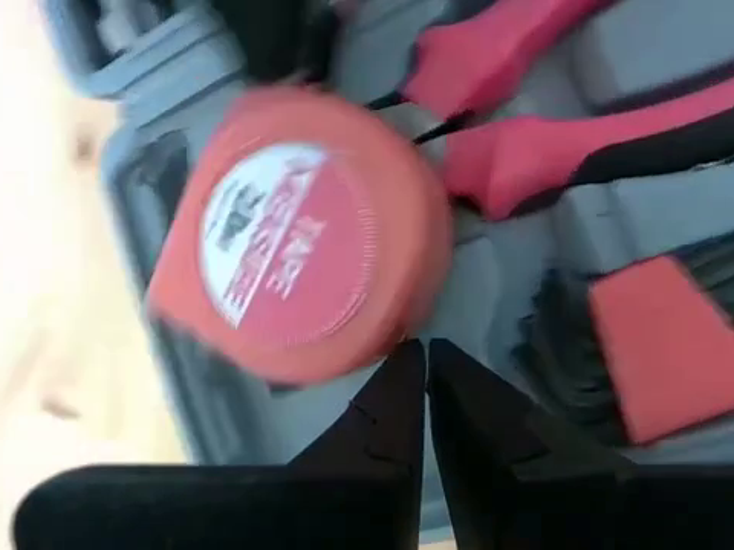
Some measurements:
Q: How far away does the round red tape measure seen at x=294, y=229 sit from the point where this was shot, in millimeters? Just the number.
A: 100
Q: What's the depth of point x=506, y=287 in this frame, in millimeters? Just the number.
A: 114
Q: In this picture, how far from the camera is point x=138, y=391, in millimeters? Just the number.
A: 170
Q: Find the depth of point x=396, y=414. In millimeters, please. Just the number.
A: 70
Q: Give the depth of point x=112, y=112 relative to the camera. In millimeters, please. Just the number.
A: 167
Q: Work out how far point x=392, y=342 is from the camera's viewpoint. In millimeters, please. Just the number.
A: 100
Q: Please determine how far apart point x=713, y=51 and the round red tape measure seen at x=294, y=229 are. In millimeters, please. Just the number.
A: 90
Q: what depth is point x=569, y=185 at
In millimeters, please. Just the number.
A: 103
